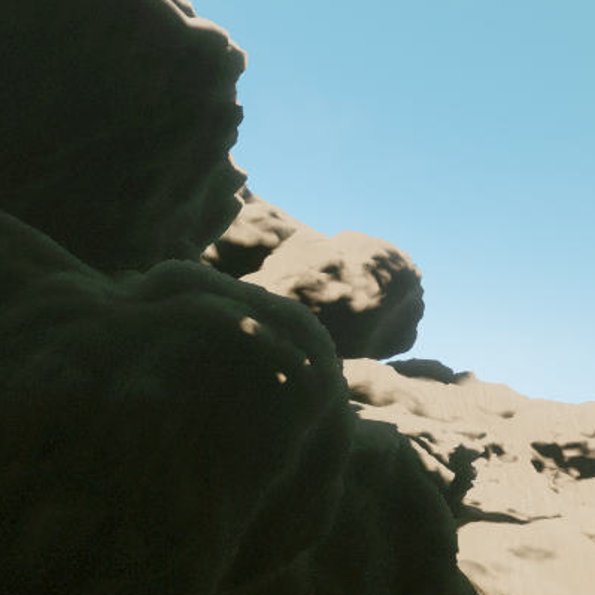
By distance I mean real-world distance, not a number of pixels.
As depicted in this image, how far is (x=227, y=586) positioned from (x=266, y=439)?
7.49 m

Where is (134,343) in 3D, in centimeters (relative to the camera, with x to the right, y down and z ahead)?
(-568, 164, 1591)

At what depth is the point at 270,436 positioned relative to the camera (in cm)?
1505

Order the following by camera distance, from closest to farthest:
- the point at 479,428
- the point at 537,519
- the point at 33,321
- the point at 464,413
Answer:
the point at 33,321
the point at 537,519
the point at 479,428
the point at 464,413

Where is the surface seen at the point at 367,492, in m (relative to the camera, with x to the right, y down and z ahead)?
(3.87, 11.22, 26.78)

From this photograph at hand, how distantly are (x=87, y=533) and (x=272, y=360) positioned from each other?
7.81m

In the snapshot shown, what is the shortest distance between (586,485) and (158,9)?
69.8m

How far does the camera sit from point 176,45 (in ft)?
108

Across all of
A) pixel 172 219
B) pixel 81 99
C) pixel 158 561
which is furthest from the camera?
pixel 172 219

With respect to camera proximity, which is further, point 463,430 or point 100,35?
point 463,430

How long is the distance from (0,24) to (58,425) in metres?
23.5

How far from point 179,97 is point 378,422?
999 inches

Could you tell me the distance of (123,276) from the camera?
25.4 meters

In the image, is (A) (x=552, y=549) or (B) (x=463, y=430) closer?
(A) (x=552, y=549)

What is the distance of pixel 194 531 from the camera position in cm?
1177

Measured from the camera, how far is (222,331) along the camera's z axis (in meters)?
15.9

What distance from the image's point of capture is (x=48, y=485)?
1176 centimetres

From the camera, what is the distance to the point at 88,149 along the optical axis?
26.8 metres

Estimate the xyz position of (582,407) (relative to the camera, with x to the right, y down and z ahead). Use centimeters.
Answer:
(4235, 1715, 7585)

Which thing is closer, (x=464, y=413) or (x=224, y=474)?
(x=224, y=474)

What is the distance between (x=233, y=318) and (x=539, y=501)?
55.9 metres

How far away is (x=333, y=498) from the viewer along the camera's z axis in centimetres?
2123

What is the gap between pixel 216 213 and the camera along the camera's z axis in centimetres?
5378
